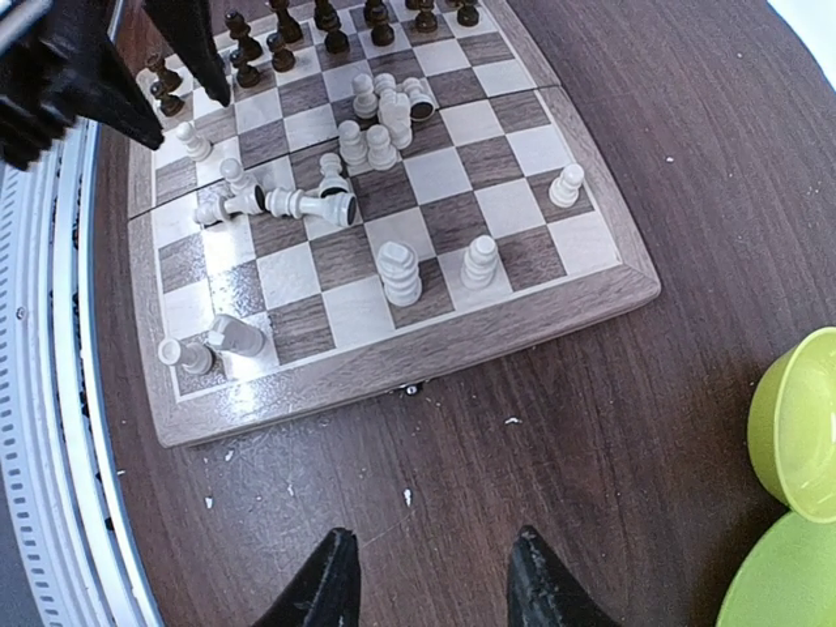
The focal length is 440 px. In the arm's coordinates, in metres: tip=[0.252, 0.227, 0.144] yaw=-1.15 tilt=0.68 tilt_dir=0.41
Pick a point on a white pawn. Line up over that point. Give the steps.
White pawn: at (564, 192)
Spot straight below the gripper: (431, 481)
Offset right in the image: about 0.072 m
Offset up in the image: about 0.144 m
Image right, in the arm's axes = (cos(yaw), sin(yaw)) = (cos(-1.15), sin(-1.15)) = (0.408, -0.913)
Image up, in the arm's axes = (-sin(yaw), cos(yaw)) = (0.913, 0.408)
Move = offset right * image right + offset up * image up = 0.072 * (0.408, -0.913) + 0.144 * (0.913, 0.408) = (0.161, -0.007) m
Goal = tip + move = (0.252, 0.227) + (0.161, -0.007) = (0.413, 0.220) m
Length of the move = sqrt(0.161^2 + (-0.007)^2) = 0.161 m
Lined up to begin with (within 0.02 m)? 0.161 >= 0.02, so no
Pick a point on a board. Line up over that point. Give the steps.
Board: at (477, 170)
Spot straight below the gripper: (431, 481)
Offset right in the image: about 0.028 m
Offset up in the image: about 0.164 m
Image right, in the arm's axes = (cos(yaw), sin(yaw)) = (cos(-1.15), sin(-1.15)) = (0.408, -0.913)
Image up, in the arm's axes = (-sin(yaw), cos(yaw)) = (0.913, 0.408)
Move = offset right * image right + offset up * image up = 0.028 * (0.408, -0.913) + 0.164 * (0.913, 0.408) = (0.161, 0.041) m
Goal = tip + move = (0.252, 0.227) + (0.161, 0.041) = (0.413, 0.268) m
Length of the move = sqrt(0.161^2 + 0.041^2) = 0.166 m
Lined up to begin with (within 0.02 m)? 0.166 >= 0.02, so no
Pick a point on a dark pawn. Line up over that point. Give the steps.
Dark pawn: at (282, 62)
Spot straight below the gripper: (431, 481)
Offset right in the image: about -0.092 m
Offset up in the image: about 0.254 m
Image right, in the arm's axes = (cos(yaw), sin(yaw)) = (cos(-1.15), sin(-1.15)) = (0.408, -0.913)
Image up, in the arm's axes = (-sin(yaw), cos(yaw)) = (0.913, 0.408)
Move = offset right * image right + offset up * image up = -0.092 * (0.408, -0.913) + 0.254 * (0.913, 0.408) = (0.194, 0.188) m
Goal = tip + move = (0.252, 0.227) + (0.194, 0.188) = (0.446, 0.415) m
Length of the move = sqrt(0.194^2 + 0.188^2) = 0.270 m
Lined up to begin with (within 0.02 m)? 0.270 >= 0.02, so no
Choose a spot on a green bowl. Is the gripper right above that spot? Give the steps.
Green bowl: at (793, 404)
Spot straight below the gripper: (431, 481)
Offset right in the image: about 0.237 m
Offset up in the image: about 0.022 m
Image right, in the arm's axes = (cos(yaw), sin(yaw)) = (cos(-1.15), sin(-1.15)) = (0.408, -0.913)
Image up, in the arm's axes = (-sin(yaw), cos(yaw)) = (0.913, 0.408)
Move = offset right * image right + offset up * image up = 0.237 * (0.408, -0.913) + 0.022 * (0.913, 0.408) = (0.117, -0.207) m
Goal = tip + move = (0.252, 0.227) + (0.117, -0.207) = (0.369, 0.020) m
Length of the move = sqrt(0.117^2 + (-0.207)^2) = 0.238 m
Lined up (within 0.02 m)? 0.238 >= 0.02, so no
